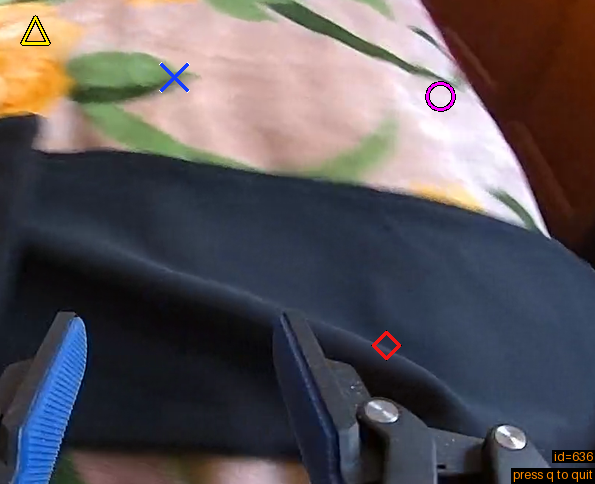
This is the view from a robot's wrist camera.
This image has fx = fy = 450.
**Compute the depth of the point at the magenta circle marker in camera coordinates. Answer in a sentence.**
Seen from the camera, the point at the magenta circle marker lies at a depth of 16.2 in.

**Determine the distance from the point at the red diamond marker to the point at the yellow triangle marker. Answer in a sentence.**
From the point at the red diamond marker to the point at the yellow triangle marker it is 18.0 in.

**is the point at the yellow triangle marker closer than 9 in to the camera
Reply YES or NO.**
NO.

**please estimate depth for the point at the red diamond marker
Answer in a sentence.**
The distance between the lens and the point at the red diamond marker is 9.9 in.

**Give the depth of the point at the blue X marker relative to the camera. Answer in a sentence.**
The point at the blue X marker appears at a camera distance of 14.2 in.

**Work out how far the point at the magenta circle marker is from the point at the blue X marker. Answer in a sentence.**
Measured in 3D, the distance from the point at the magenta circle marker to the point at the blue X marker is 9.9 in.

